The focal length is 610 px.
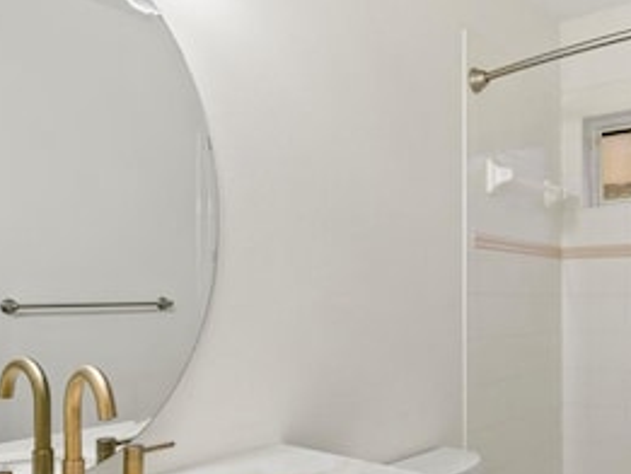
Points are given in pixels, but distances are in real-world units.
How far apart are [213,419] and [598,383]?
1.81 meters

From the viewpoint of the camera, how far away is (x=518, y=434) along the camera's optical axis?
2.18 metres

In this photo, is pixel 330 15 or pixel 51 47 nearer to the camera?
pixel 51 47

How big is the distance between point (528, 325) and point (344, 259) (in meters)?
1.08

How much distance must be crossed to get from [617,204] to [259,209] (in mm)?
1713

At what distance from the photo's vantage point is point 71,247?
1168 mm

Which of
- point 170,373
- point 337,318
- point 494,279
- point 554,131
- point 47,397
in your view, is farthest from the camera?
point 554,131

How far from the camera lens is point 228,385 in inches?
51.8

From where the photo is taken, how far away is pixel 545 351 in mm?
2387

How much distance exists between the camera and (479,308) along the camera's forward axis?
2044 mm

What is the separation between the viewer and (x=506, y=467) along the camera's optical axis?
210cm

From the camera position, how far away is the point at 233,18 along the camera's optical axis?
144 centimetres

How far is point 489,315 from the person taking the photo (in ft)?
6.86

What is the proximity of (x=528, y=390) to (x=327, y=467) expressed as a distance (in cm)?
139

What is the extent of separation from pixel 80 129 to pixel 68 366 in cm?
41

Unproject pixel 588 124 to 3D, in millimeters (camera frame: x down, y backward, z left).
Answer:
(-491, -2595, -1217)

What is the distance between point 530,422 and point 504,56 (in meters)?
1.42

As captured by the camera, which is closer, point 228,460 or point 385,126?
point 228,460

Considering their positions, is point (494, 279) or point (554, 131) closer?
point (494, 279)

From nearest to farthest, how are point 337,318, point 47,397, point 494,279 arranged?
point 47,397 < point 337,318 < point 494,279

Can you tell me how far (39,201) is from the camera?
1.14 m

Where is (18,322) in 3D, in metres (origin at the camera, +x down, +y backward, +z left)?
(0.15, -1.09, 0.47)

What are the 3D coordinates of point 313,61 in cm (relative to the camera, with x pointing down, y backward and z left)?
(-42, -160, -1)
